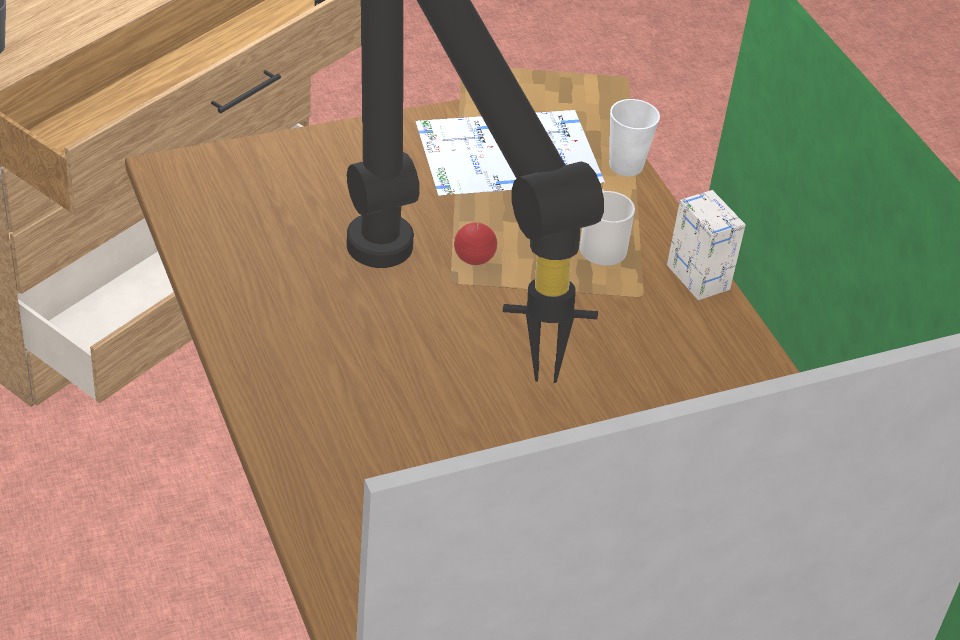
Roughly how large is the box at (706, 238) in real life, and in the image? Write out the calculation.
Real size ≈ 17.1 cm
Edges: (695, 296), (716, 194)
Size in pixels = √((716 − 695)² + (296 − 194)²) = 104 px
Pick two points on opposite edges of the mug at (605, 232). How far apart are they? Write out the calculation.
Real size ≈ 12.3 cm
Edges: (600, 264), (613, 192)
Size in pixels = √((613 − 600)² + (264 − 192)²) = 73 px
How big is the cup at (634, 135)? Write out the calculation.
Real size ≈ 13.2 cm
Edges: (633, 175), (635, 99)
Size in pixels = √((635 − 633)² + (175 − 99)²) = 76 px
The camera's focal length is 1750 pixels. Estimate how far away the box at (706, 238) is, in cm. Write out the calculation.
Distance = focal length × real size / size in pixels = 1750 × 17.1 / 104 = 287.7 cm
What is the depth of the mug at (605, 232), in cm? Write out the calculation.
Distance = focal length × real size / size in pixels = 1750 × 12.3 / 73 = 294.9 cm
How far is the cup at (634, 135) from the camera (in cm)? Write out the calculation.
Distance = focal length × real size / size in pixels = 1750 × 13.2 / 76 = 303.9 cm
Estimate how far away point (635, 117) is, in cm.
306.4
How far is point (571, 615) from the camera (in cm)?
213.7
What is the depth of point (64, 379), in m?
3.848
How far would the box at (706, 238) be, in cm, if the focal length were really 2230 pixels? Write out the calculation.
Distance = focal length × real size / size in pixels = 2230 × 17.1 / 104 = 366.7 cm
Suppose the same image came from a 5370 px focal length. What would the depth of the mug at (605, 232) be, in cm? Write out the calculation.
Distance = focal length × real size / size in pixels = 5370 × 12.3 / 73 = 904.8 cm
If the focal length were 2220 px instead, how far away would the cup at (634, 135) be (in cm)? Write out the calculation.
Distance = focal length × real size / size in pixels = 2220 × 13.2 / 76 = 385.6 cm
